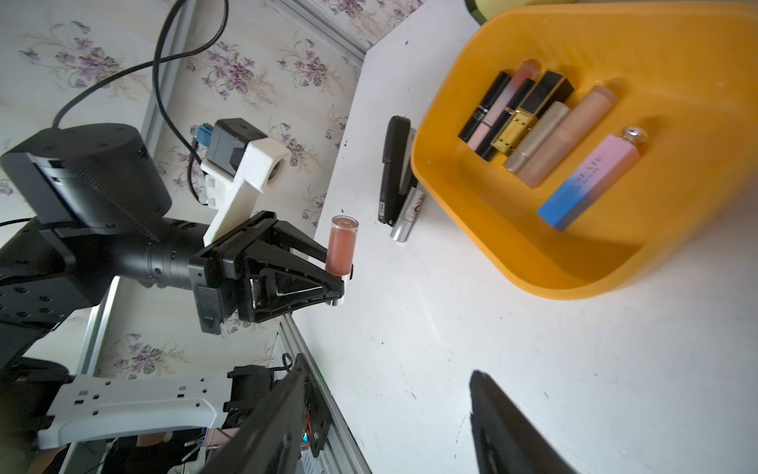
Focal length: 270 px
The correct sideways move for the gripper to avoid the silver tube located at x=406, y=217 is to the left.
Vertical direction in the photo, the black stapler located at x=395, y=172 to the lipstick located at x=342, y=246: down.
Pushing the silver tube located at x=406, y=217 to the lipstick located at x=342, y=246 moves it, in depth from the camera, closer
